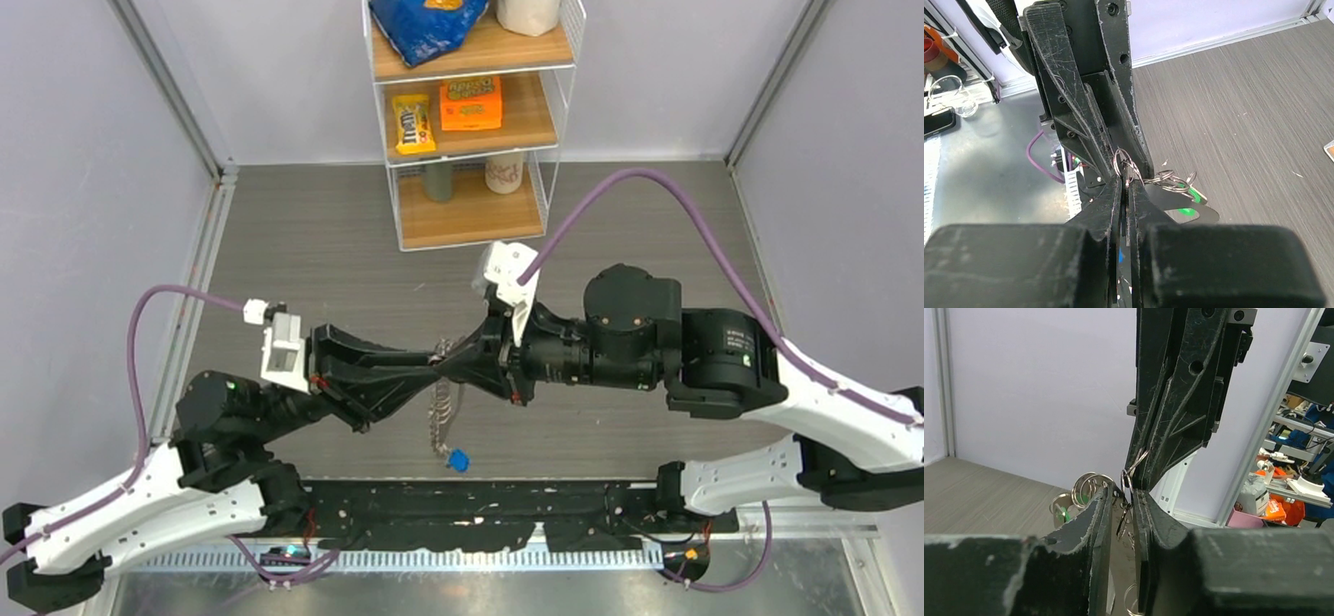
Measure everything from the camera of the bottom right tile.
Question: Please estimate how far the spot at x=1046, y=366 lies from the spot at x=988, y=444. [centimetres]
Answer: They're about 36.5cm apart.

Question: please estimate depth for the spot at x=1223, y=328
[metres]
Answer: The camera is 0.147m from the spot at x=1223, y=328.

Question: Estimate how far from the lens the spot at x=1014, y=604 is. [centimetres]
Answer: About 2.9cm from the camera.

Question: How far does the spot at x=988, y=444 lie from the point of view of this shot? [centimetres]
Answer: The depth is 89.2cm.

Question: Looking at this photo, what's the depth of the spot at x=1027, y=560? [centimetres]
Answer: 3.2cm, roughly.

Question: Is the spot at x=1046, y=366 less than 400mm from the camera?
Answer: No

